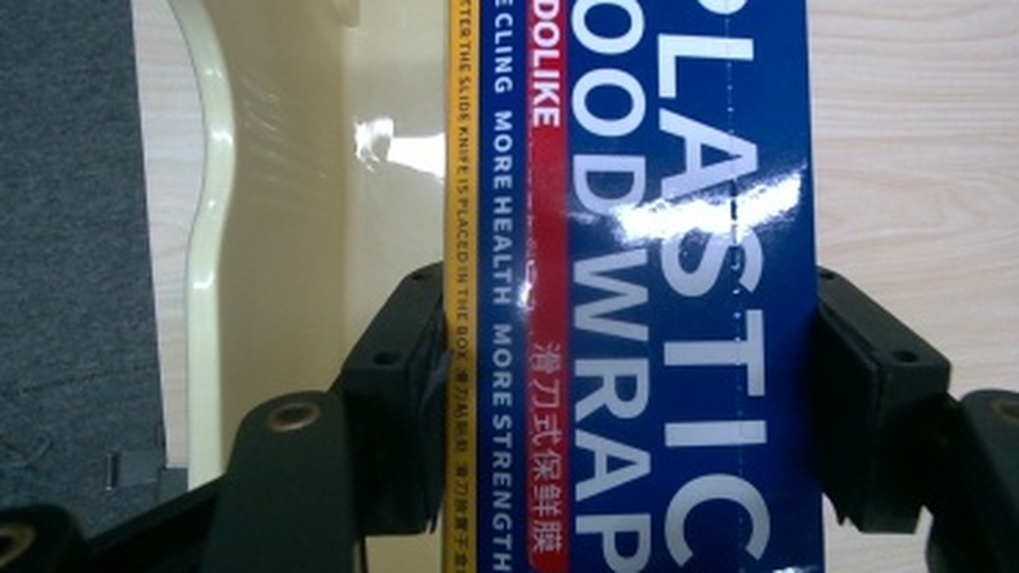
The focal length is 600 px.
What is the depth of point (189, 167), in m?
0.329
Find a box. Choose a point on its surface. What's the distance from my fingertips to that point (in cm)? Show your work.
Where the fingertips would meet: pixel (610, 306), depth ≈ 11.4 cm
Box: pixel (629, 256), depth ≈ 8.6 cm
Ahead = object depth - fingertip depth = 8.6 - 11.4 = -2.8 cm
Right of the fingertips ≈ 0.0 cm
Down from the fingertips ≈ -0.9 cm
Distance = sqrt(ahead^2 + right^2 + down^2) = sqrt((-2.8)^2 + 0.0^2 + (-0.9)^2) = 2.9 cm
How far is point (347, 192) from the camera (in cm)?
34.1
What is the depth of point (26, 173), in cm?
94.4
